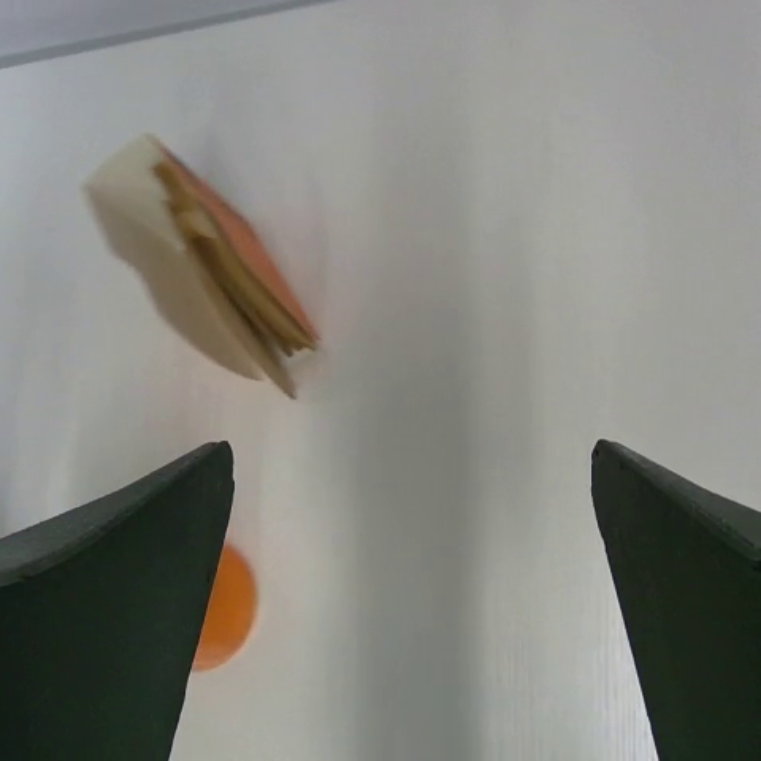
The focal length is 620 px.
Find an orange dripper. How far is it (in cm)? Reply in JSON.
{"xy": [224, 606], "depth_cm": 42.3}
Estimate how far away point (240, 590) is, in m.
0.432
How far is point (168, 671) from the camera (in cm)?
11.1
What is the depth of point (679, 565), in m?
0.100
